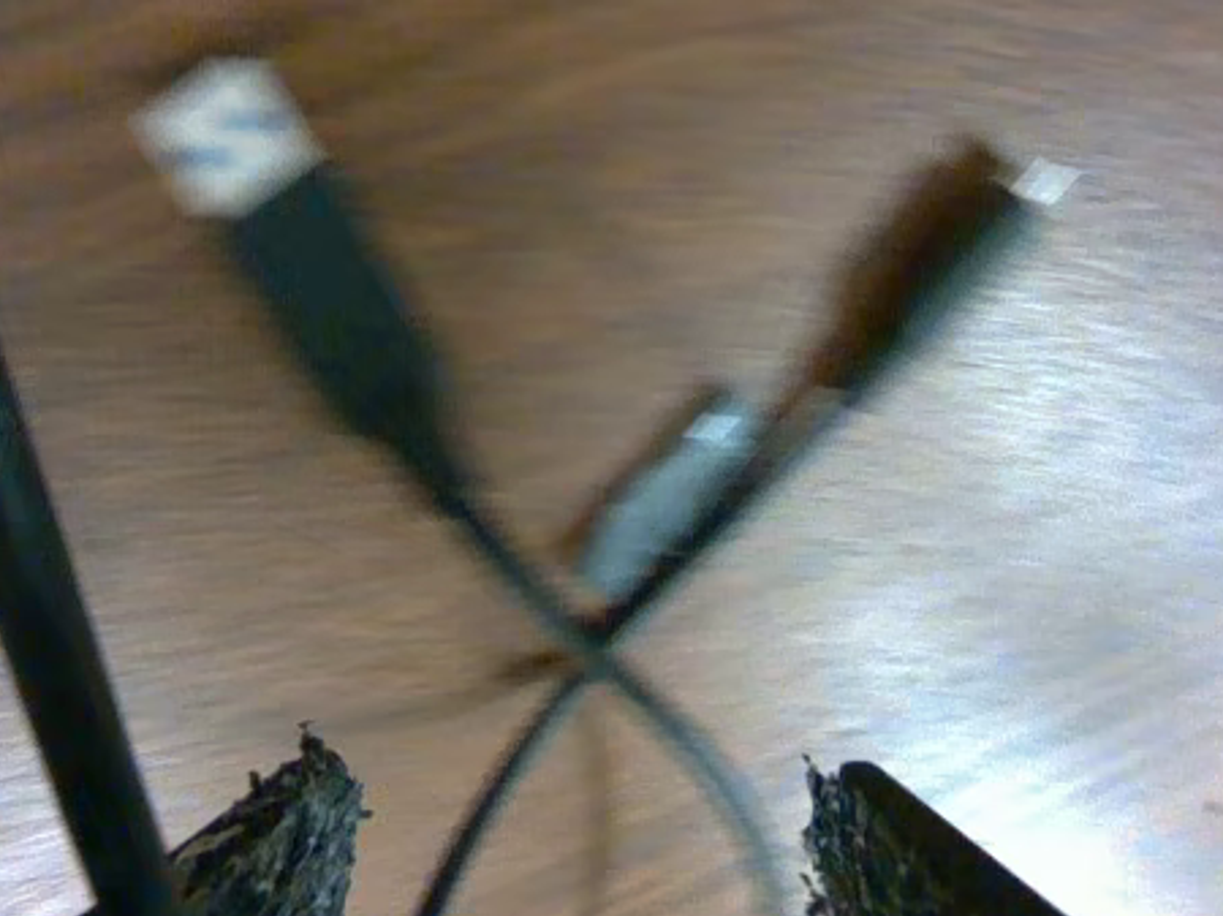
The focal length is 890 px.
[request] Before I do anything, I need to know how wide the silver-tipped plug is.
[reply] 1.6 cm
